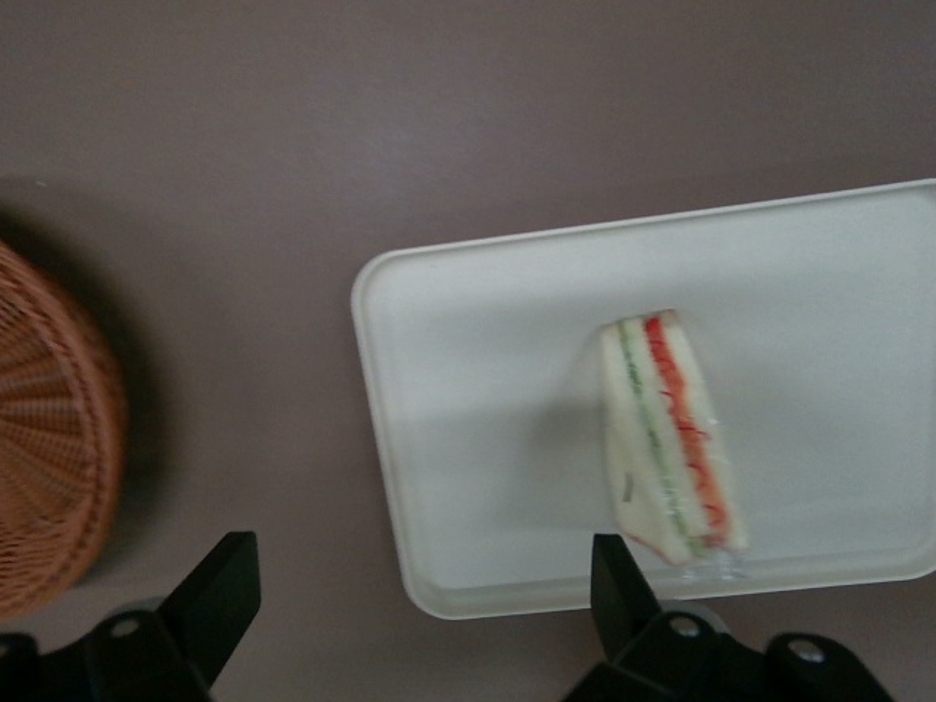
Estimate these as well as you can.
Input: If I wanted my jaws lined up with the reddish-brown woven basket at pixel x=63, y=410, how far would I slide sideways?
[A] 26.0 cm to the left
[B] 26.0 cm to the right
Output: A
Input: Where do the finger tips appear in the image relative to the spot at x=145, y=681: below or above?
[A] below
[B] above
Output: B
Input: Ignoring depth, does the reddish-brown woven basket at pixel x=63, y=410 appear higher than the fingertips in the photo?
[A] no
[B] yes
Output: B
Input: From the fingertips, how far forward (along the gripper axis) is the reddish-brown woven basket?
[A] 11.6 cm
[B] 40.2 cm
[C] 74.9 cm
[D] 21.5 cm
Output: D
